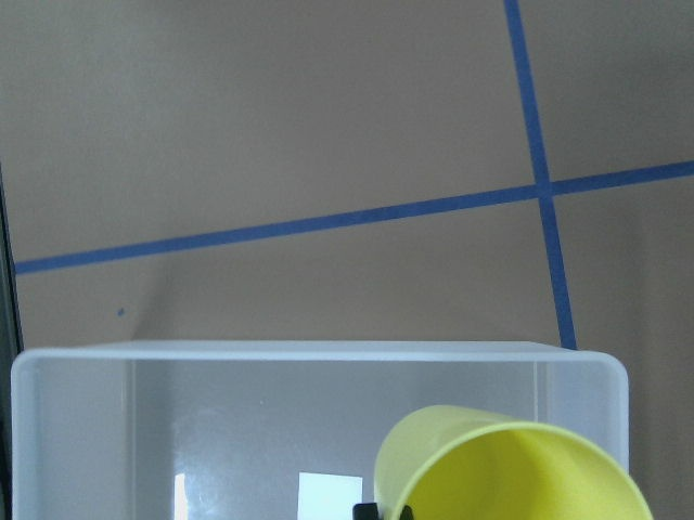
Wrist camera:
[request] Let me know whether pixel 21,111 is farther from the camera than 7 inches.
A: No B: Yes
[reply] B
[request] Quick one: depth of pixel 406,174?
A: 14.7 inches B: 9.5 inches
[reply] A
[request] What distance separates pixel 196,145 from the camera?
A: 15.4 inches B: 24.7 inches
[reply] A
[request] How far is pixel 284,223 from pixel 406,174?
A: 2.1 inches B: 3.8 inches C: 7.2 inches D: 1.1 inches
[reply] B
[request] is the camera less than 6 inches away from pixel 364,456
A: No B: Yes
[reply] A
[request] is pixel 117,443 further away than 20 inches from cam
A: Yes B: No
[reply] B
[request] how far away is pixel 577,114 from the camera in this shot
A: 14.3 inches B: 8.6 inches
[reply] A
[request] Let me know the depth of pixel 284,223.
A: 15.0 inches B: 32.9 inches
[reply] A
